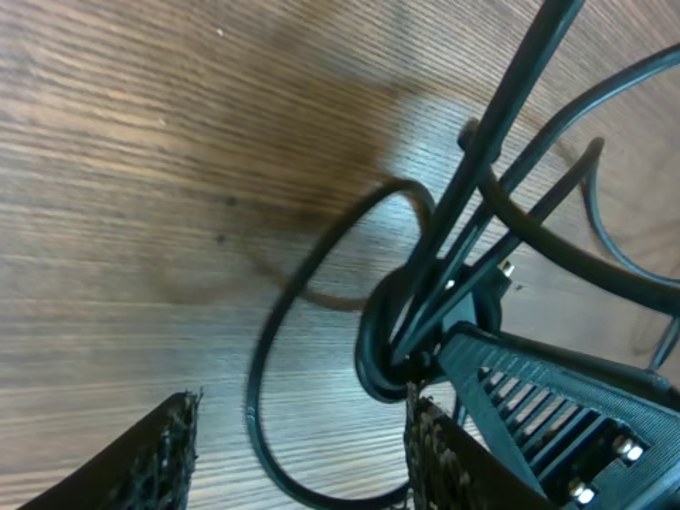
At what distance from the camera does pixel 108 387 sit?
6.59 inches

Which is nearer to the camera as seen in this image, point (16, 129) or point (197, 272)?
point (16, 129)

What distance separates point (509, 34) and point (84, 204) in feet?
0.612

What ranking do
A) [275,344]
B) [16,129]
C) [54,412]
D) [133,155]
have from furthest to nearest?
[275,344], [54,412], [133,155], [16,129]

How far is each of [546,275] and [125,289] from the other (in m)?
0.265

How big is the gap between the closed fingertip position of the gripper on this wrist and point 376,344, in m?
0.067

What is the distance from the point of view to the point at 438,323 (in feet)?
0.562

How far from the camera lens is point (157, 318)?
0.548 feet

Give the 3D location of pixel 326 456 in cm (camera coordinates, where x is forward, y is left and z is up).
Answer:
(26.4, 0.8, -11.6)

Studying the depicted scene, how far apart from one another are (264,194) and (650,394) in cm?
14.6

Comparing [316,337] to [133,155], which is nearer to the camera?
[133,155]

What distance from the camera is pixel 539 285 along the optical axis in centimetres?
31.6

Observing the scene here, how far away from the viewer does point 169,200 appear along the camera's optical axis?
0.151m

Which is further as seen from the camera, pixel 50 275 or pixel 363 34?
pixel 363 34

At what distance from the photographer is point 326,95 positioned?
168 mm

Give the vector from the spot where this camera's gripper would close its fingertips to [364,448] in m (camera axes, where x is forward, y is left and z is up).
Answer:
(0.188, -0.022, -0.085)

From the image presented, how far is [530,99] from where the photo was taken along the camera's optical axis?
23.2 centimetres

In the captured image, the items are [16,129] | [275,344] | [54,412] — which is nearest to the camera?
[16,129]

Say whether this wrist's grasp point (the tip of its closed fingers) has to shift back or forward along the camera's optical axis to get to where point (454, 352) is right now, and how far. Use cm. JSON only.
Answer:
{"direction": "forward", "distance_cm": 8.0}

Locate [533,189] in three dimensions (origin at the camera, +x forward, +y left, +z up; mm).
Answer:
(265, -108, 37)

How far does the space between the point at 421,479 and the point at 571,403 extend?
0.096 meters

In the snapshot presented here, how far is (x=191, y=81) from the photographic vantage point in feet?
0.459

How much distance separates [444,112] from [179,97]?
0.116m

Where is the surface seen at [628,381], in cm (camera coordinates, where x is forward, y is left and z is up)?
(16.2, -9.7, -4.3)

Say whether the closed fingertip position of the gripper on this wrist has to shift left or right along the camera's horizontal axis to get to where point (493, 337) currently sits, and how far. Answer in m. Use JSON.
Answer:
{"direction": "right", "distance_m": 0.064}

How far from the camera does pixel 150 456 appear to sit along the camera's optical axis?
2.63 inches

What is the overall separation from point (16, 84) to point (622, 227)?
1.227 feet
